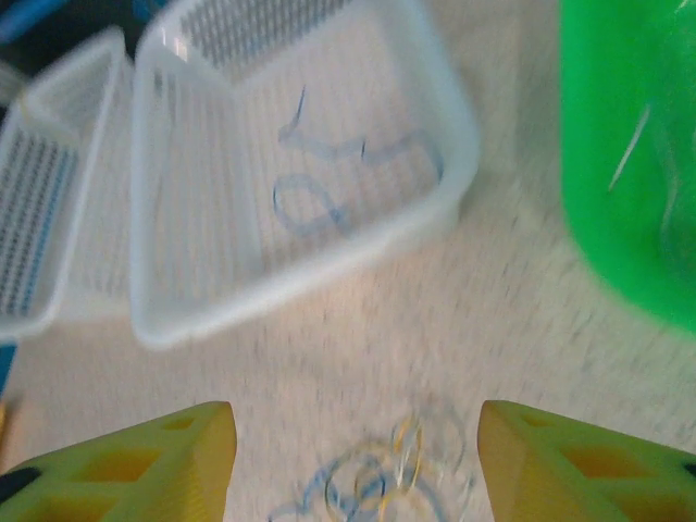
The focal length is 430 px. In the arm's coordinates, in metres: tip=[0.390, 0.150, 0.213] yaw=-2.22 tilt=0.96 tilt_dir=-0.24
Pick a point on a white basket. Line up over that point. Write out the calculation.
White basket: pixel (306, 133)
Going straight down, the gripper lands at: (520, 433)
Gap right in the picture ≈ -0.151 m
Gap up in the picture ≈ 0.272 m
Picture right, in the arm's axes = (cos(yaw), sin(yaw)) = (cos(-2.22), sin(-2.22)) = (-0.605, -0.797)
Picture up, in the arm's axes = (-sin(yaw), cos(yaw)) = (0.797, -0.605)
Move = gap right × picture right + gap up × picture up = -0.151 × (-0.605, -0.797) + 0.272 × (0.797, -0.605) = (0.308, -0.044) m
Target = tip + move = (0.390, 0.150) + (0.308, -0.044) = (0.698, 0.106) m
Distance to move = √(0.308² + (-0.044)²) = 0.311 m
Already lined up (within 0.02 m)? 0.311 ≥ 0.02, so no
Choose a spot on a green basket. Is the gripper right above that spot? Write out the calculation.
Green basket: pixel (614, 40)
Going straight down, the gripper lands at: (520, 433)
Gap right in the picture ≈ 0.093 m
Gap up in the picture ≈ 0.201 m
Picture right, in the arm's axes = (cos(yaw), sin(yaw)) = (cos(-2.22), sin(-2.22)) = (-0.605, -0.797)
Picture up, in the arm's axes = (-sin(yaw), cos(yaw)) = (0.797, -0.605)
Move = gap right × picture right + gap up × picture up = 0.093 × (-0.605, -0.797) + 0.201 × (0.797, -0.605) = (0.104, -0.196) m
Target = tip + move = (0.390, 0.150) + (0.104, -0.196) = (0.494, -0.046) m
Distance to move = √(0.104² + (-0.196)²) = 0.222 m
Lined up (within 0.02 m)? 0.222 ≥ 0.02, so no
